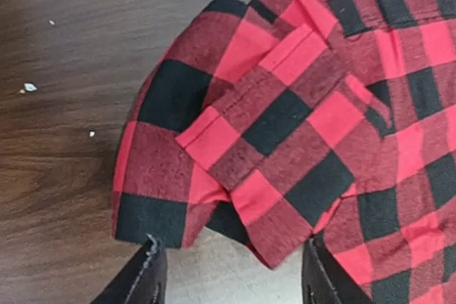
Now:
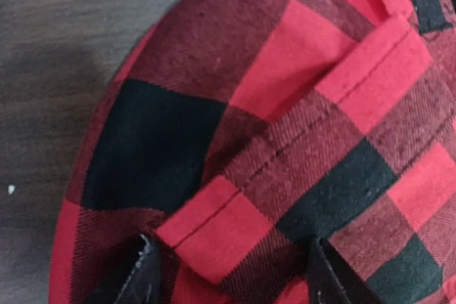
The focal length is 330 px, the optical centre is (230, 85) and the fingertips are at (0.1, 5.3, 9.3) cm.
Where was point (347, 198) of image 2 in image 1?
[282, 120]
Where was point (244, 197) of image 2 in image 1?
[223, 119]
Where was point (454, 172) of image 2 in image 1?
[353, 111]
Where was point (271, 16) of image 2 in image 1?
[232, 28]
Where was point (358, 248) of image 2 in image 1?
[295, 155]
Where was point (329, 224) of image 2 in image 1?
[273, 136]
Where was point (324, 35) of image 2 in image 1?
[262, 38]
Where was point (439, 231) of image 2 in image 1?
[350, 150]
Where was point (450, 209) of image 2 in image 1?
[355, 135]
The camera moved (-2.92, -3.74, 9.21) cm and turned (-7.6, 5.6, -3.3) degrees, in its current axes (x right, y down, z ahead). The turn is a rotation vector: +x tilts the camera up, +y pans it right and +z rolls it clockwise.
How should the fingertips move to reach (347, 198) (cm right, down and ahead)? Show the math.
Match in image 1: (282, 120)
Lens distortion: significant, but it mostly cancels in the depth
With the camera's turn undone = (282, 120) rotated by (7.6, -5.6, 3.3) degrees = (248, 78)
Disparity in y = 78 - 198 = -120 px
Pixels from centre = 78 - 85 = -7 px
Depth = (focal length * move down - pixels from centre * move ahead) / disparity = (330 * (-3.74) - (-7) * 9.21) / (-120) = (-1234.2 - (-64.47)) / (-120) = -1169.73 / (-120) = 9.7 cm
Right of the camera: about 3.8 cm
Down from the camera: about 3.7 cm
From the fingertips = (right, down, depth) - fingertips = (3.8, 3.7, 9.7) - (0.1, 5.3, 9.3) = (3.7, -1.6, 0.4) cm
If I closed now, would that point be between the fingertips? maybe
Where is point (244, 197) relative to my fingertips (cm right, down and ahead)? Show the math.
Match in image 1: (223, 119)
Lens distortion: small
With the camera's turn undone = (223, 119) rotated by (7.6, -5.6, 3.3) degrees = (190, 74)
Disparity in y = 74 - 197 = -123 px
Pixels from centre = 74 - 85 = -11 px
Depth = (focal length * move down - pixels from centre * move ahead) / disparity = (330 * (-3.74) - (-11) * 9.21) / (-123) = (-1234.2 - (-101.31)) / (-123) = -1132.89 / (-123) = 9.2 cm
Right of the camera: about 0.4 cm
Down from the camera: about 3.3 cm
From the fingertips = (right, down, depth) - fingertips = (0.4, 3.3, 9.2) - (0.1, 5.3, 9.3) = (0.3, -2.0, -0.1) cm
If I closed now, would that point be between the fingertips? no
